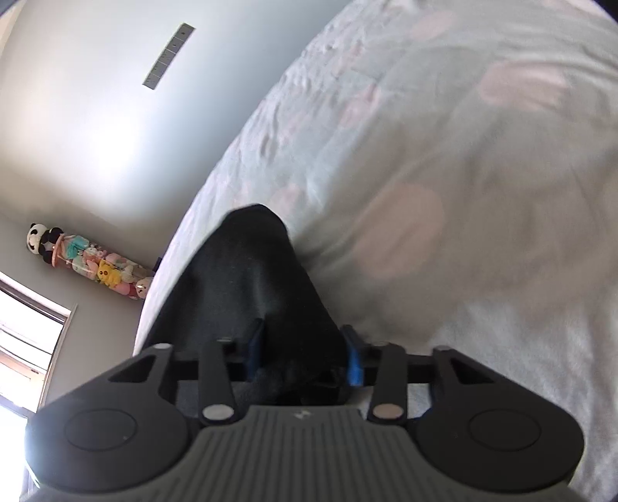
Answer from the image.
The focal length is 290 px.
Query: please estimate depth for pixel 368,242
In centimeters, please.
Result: 20.0
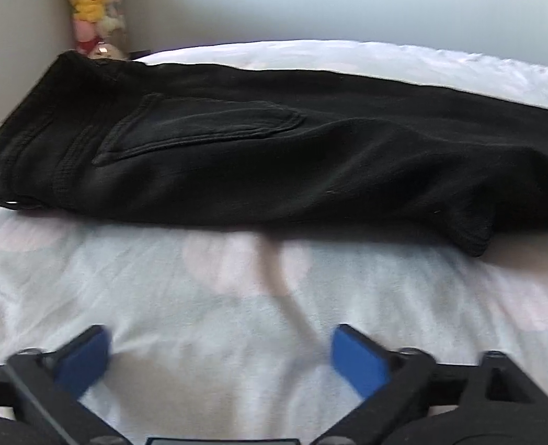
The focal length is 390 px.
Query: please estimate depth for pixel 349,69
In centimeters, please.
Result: 58.2
